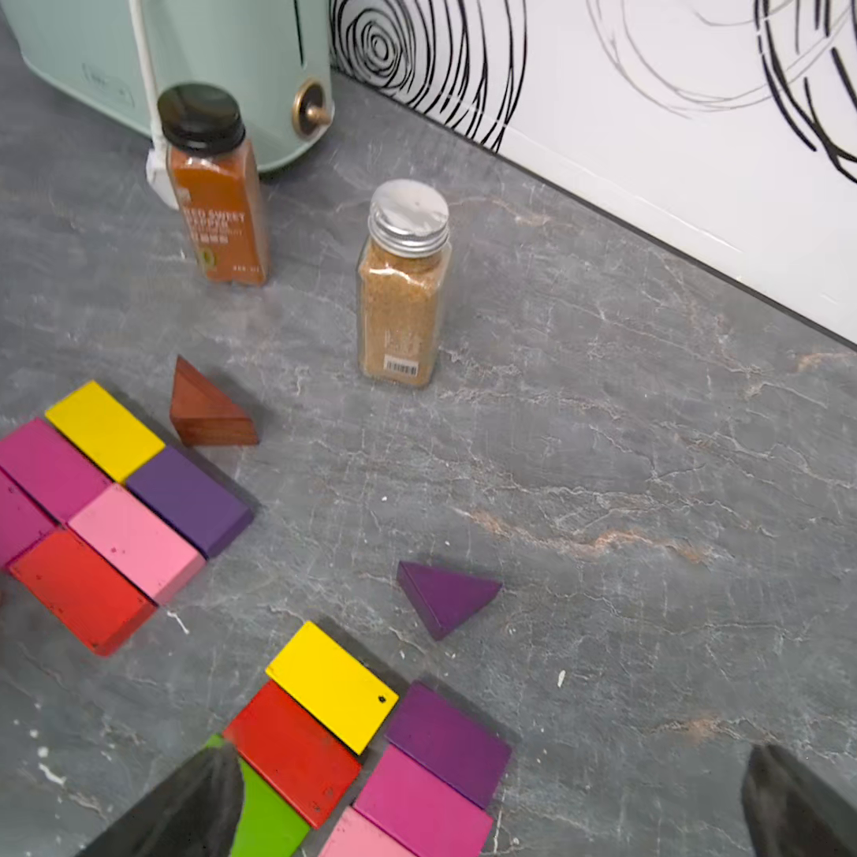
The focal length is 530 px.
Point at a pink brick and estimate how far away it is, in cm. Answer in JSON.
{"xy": [112, 523], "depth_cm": 27.4}
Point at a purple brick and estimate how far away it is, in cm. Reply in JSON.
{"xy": [170, 484], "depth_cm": 29.0}
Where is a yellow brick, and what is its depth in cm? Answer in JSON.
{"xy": [91, 419], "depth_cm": 29.7}
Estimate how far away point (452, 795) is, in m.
0.252
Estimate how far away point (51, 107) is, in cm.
41.6
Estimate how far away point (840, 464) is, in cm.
42.2
